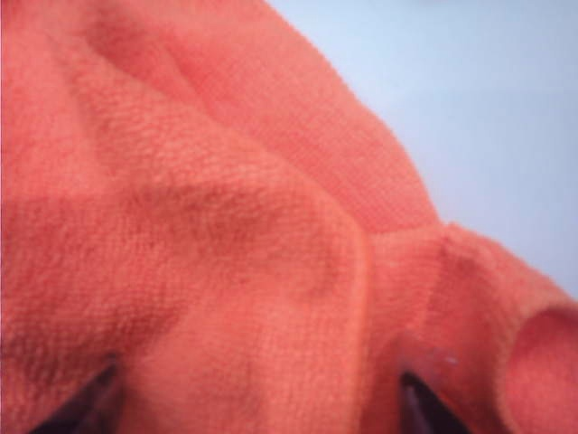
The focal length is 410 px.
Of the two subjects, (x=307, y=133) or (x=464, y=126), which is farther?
(x=464, y=126)

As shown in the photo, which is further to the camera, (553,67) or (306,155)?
(553,67)

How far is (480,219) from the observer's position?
0.457ft

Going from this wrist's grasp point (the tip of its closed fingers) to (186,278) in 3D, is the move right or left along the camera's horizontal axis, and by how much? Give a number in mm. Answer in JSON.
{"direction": "left", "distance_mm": 18}

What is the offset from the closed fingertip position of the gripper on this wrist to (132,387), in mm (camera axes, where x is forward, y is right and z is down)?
(5, -30, 3)

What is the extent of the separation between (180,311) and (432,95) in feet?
0.365

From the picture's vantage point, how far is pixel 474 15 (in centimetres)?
15.7

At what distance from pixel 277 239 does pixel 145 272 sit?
0.116 feet

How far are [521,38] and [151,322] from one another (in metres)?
0.164

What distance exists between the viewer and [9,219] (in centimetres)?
9.9

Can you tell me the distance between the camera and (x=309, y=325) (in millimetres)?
88

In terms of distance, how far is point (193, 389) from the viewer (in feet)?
0.316

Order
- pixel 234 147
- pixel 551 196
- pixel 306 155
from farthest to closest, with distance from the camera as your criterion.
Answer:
pixel 551 196 → pixel 306 155 → pixel 234 147

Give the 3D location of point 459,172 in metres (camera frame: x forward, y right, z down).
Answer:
(0.142, 0.056, -0.016)

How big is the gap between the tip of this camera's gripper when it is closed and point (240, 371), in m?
0.005

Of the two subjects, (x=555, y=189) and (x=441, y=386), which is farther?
(x=555, y=189)

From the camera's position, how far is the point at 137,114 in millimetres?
95

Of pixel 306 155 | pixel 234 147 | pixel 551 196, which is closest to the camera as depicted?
pixel 234 147

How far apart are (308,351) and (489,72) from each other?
4.95 inches

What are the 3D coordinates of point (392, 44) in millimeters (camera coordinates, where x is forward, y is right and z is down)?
(149, 35, -62)

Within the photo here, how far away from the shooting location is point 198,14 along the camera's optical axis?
0.133 m

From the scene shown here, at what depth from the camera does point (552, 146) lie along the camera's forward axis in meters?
0.150

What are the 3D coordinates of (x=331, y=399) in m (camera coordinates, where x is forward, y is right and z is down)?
(0.083, 0.007, 0.036)

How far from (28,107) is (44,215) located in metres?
0.030

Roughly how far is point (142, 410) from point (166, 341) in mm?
17

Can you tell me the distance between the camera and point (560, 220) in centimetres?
14.4
